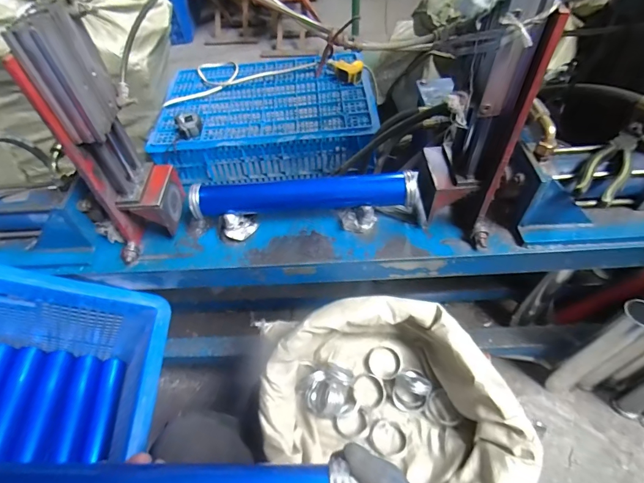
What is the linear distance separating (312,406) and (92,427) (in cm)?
45.6

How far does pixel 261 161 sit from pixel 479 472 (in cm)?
85.5

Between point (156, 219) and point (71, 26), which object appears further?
point (156, 219)

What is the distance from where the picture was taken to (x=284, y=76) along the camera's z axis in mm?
1194

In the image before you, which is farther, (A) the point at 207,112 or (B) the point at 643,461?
(A) the point at 207,112

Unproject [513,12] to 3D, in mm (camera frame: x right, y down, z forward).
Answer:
(181, -218, 366)

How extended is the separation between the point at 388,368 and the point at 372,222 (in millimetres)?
262

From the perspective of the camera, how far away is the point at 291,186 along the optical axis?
614 millimetres

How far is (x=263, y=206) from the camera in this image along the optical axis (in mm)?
630

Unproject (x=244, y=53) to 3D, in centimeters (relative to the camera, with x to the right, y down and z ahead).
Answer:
(-44.6, -107.8, 211.5)

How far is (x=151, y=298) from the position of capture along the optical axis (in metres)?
0.648

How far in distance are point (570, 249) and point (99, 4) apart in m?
1.078

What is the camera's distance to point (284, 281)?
0.612 metres

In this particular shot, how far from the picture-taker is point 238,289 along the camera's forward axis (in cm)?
97.9

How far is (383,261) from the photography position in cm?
59.9

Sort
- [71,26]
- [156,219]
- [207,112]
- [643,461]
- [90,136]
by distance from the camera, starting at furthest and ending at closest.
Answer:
[207,112]
[643,461]
[156,219]
[90,136]
[71,26]

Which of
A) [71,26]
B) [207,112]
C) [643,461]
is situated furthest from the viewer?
[207,112]

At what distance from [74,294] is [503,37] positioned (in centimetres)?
68.7

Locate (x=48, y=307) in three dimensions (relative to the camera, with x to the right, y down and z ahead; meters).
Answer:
(-0.475, 0.115, 0.620)

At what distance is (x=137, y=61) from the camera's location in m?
0.855

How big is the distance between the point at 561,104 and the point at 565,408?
2.244 feet

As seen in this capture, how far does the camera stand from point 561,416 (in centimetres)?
88.6

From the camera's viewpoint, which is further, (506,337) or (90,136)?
(506,337)
